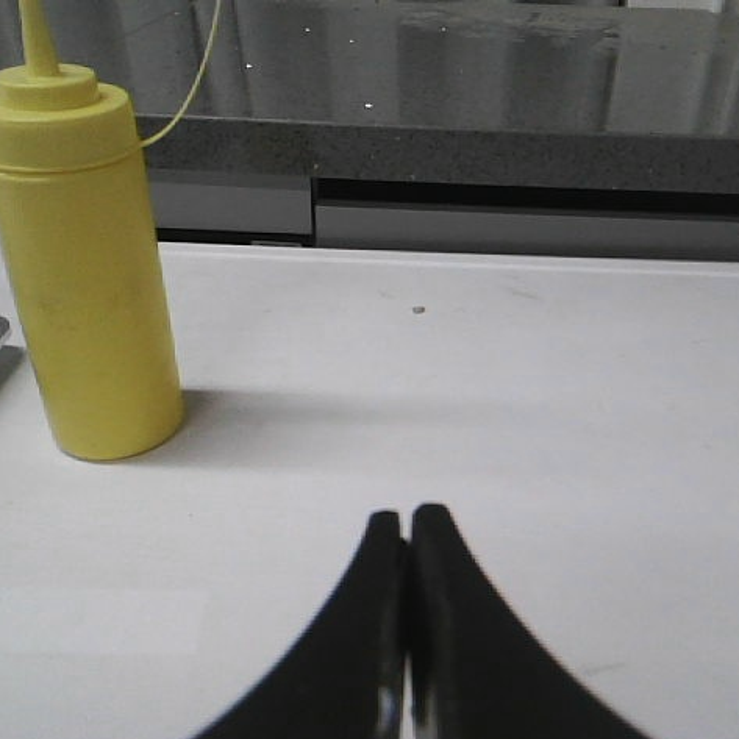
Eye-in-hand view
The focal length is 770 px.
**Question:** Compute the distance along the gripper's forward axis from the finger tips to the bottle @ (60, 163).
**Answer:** 19.7 cm

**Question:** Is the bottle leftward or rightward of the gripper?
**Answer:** left

